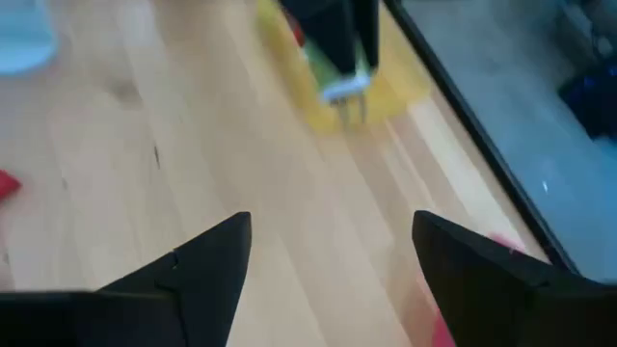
Estimate how far from the lens pixel column 228, row 281 is. Round it. Answer in a sentence.
Looking through the camera, pixel column 228, row 281 is about 8 cm away.
Where along the depth axis is pixel column 523, row 78, counting from the camera? Round it. Answer in a sentence.
The camera is separated from pixel column 523, row 78 by 232 cm.
What depth would a depth sensor at the camera report for pixel column 202, row 29? Round it. Answer in a sentence.
From the viewpoint of this photo, pixel column 202, row 29 is 44 cm away.
Depth comparison between pixel column 599, row 125 and pixel column 324, row 287: which is farther? Answer in a sentence.
Checking pixel column 599, row 125 against pixel column 324, row 287, the farther from the camera turns out to be pixel column 599, row 125.
Looking at this photo, what's the depth of pixel column 552, row 38? Round it. Tell me briefly.
The depth of pixel column 552, row 38 is 274 cm.
What's the distance to pixel column 473, row 63 from the camera position? Round it. Answer in a sentence.
The camera's distance to pixel column 473, row 63 comes out to 219 cm.
Give the 3D distance separating pixel column 324, row 287 and pixel column 473, row 63. Round it. Answer in a sentence.
The distance from pixel column 324, row 287 to pixel column 473, row 63 is 234 cm.
